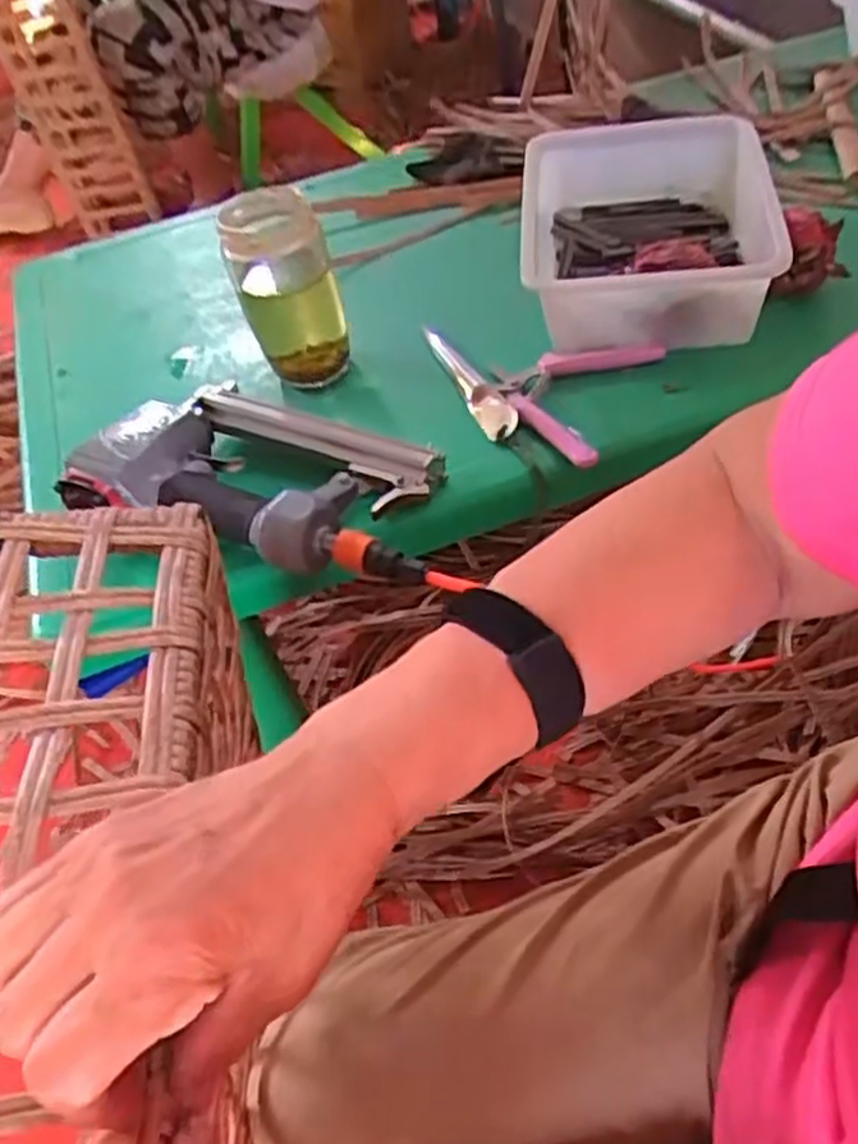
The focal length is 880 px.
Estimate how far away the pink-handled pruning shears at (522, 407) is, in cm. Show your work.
Edge pixels: (424, 337), (665, 355)
Actual span across the line of sight ≈ 20.6 cm
Span in pixels = √((665 - 424)² + (355 - 337)²) = 242 px
Depth = focal length · actual span / span in pixels = 880 · 20.6 / 242 = 74.9 cm
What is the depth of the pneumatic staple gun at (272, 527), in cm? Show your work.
Edge pixels: (65, 466), (471, 585)
Actual span across the line of sight ≈ 31.2 cm
Span in pixels = √((471 - 65)² + (585 - 466)²) = 423 px
Depth = focal length · actual span / span in pixels = 880 · 31.2 / 423 = 64.9 cm
